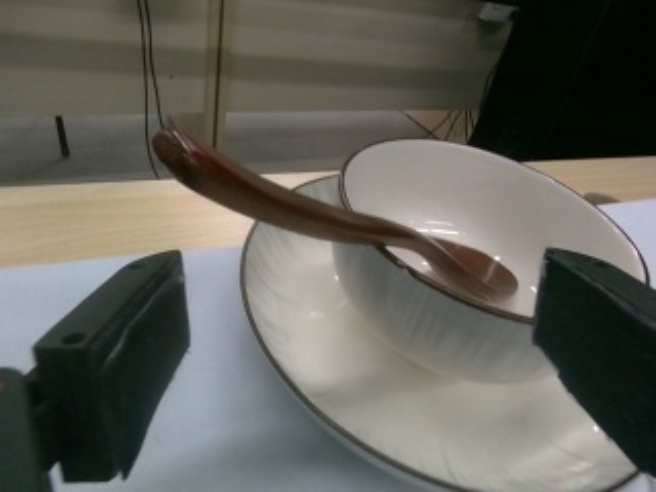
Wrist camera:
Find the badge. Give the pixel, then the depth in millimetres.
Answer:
I can't answer that: there isn't a badge in the photo.
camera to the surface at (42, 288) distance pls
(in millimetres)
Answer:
184 mm
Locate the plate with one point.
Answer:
(314, 359)
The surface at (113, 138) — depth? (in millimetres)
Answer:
1520 mm
